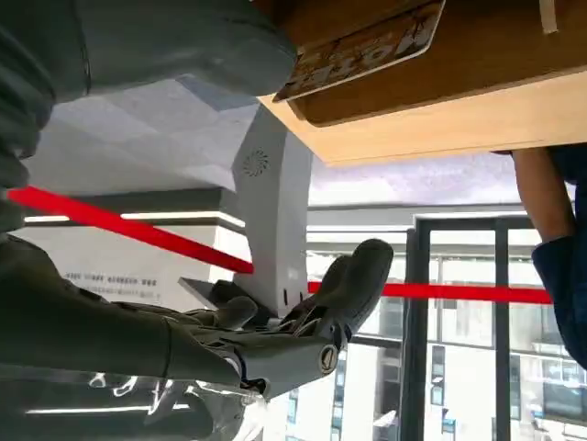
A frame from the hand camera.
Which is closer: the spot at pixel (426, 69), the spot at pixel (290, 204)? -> the spot at pixel (426, 69)
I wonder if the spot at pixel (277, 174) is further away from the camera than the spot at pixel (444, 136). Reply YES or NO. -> YES
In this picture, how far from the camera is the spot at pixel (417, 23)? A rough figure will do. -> 12 cm
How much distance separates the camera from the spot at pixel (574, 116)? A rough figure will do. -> 40 cm
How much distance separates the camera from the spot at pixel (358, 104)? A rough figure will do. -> 17 cm
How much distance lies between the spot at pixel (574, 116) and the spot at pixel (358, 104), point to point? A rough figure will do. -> 35 cm
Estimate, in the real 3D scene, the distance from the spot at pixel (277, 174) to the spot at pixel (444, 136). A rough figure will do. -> 74 cm
